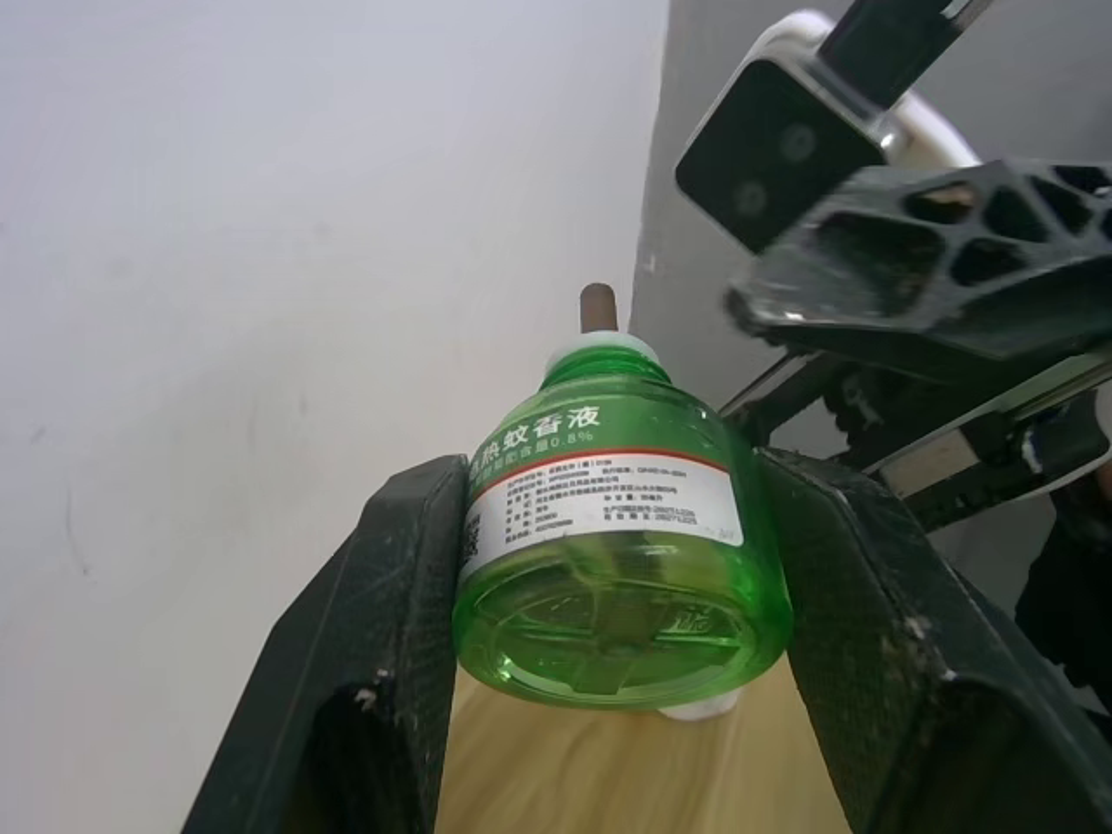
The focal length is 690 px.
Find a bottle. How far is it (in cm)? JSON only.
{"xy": [607, 529], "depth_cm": 7.3}
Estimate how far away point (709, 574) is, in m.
0.074
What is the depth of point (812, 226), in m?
0.092
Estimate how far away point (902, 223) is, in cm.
8.0
